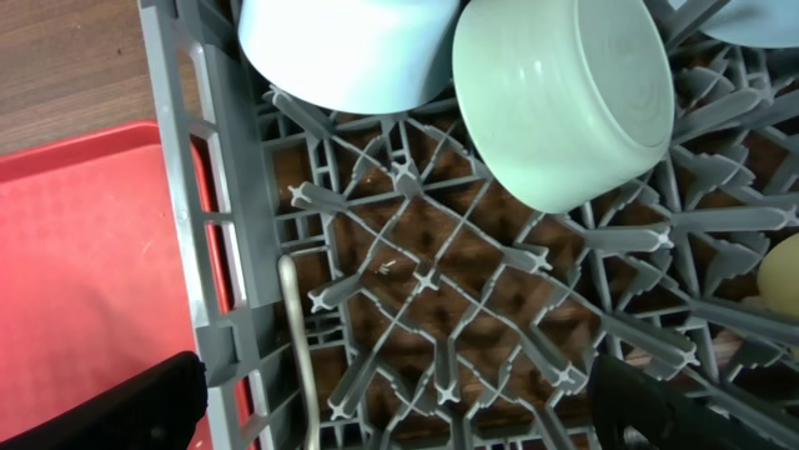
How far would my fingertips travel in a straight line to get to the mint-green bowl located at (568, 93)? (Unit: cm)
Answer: Looks like 12.3 cm.
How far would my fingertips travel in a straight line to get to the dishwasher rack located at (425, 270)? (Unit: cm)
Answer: Looks like 17.9 cm.
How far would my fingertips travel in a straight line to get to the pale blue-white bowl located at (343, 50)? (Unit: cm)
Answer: Looks like 14.4 cm.
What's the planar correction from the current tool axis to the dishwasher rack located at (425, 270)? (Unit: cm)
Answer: To line the gripper up with the dishwasher rack located at (425, 270) in its own frame, it should move 1.9 cm right and 7.1 cm down.
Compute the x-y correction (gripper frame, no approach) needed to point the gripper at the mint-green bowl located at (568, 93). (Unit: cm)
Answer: The sideways and vertical offset from the gripper's axis to the mint-green bowl located at (568, 93) is 6.6 cm right and 5.3 cm up.
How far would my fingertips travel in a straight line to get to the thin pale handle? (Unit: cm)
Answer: Looks like 17.6 cm.
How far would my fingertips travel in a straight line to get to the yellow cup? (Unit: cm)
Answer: Looks like 23.3 cm.
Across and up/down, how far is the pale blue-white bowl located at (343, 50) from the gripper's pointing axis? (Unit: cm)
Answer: Move the gripper 2.4 cm left and 6.7 cm up.
